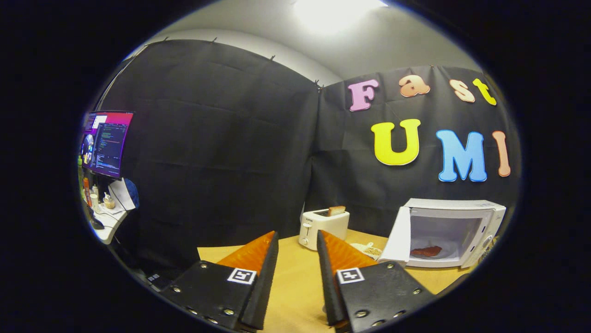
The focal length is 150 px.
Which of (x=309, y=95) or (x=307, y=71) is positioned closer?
(x=309, y=95)

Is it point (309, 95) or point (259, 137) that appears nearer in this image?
point (259, 137)

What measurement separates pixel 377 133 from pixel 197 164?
1.03 m

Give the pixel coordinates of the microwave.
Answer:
(455, 231)

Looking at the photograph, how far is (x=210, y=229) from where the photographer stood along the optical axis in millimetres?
673

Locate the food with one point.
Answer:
(426, 251)

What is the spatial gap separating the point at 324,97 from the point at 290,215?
3.835 feet

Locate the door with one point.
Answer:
(397, 238)

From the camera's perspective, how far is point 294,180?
1019 millimetres

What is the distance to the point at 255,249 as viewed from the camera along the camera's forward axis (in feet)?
0.33

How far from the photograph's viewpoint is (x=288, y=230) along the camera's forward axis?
97.8 cm

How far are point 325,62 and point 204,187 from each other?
9.020ft

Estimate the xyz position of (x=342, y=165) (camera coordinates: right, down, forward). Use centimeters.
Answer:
(27.3, -4.9, 93.6)

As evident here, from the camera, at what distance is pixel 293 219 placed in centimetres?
100.3

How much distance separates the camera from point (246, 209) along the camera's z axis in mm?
813

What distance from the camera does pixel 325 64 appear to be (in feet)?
6.53

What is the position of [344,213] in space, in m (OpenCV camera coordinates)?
(0.177, 0.190, 0.568)

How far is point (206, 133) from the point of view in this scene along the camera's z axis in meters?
0.67

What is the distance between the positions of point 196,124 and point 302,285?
901 millimetres

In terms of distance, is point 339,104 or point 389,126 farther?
point 339,104
